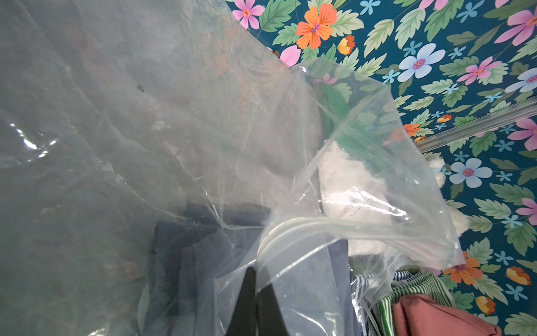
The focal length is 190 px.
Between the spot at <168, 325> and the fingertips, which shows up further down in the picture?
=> the spot at <168, 325>
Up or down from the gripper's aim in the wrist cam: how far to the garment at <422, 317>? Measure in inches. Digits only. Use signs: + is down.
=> 7.3
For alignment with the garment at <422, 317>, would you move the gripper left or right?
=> right
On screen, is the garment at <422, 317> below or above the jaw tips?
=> below
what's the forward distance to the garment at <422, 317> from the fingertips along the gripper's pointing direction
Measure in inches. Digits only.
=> 2.9
